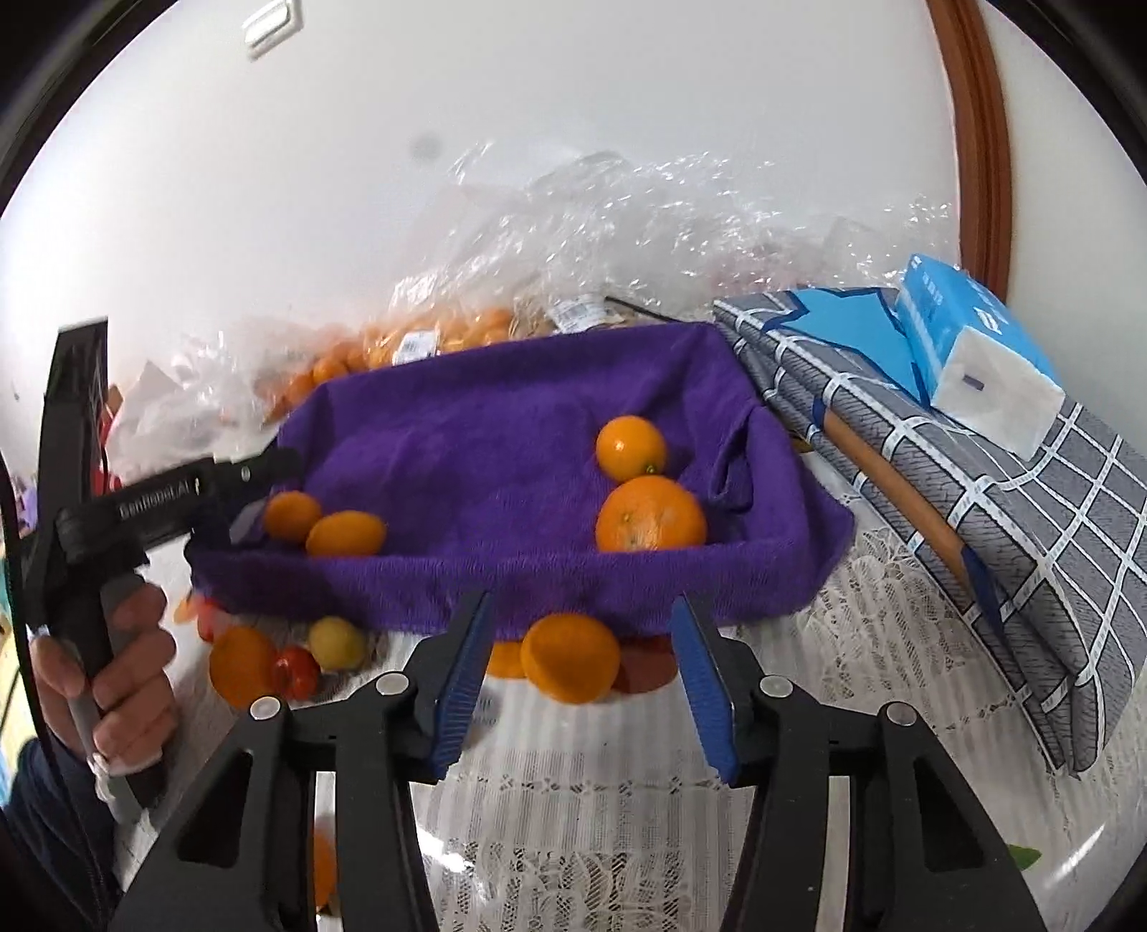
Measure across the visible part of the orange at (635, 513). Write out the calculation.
Actual span ≈ 3.8 cm
Edges: (598, 515), (701, 511)
Span in the image = √((701 - 598)² + (515 - 511)²) = 103 px
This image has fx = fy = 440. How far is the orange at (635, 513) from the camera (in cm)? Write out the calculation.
Depth = focal length · actual span / span in the image = 440 · 3.8 / 103 = 16.2 cm
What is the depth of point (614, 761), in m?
0.124
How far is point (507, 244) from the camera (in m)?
0.390
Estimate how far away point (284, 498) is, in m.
0.214
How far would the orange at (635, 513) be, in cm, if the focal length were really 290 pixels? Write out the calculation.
Depth = focal length · actual span / span in the image = 290 · 3.8 / 103 = 10.7 cm
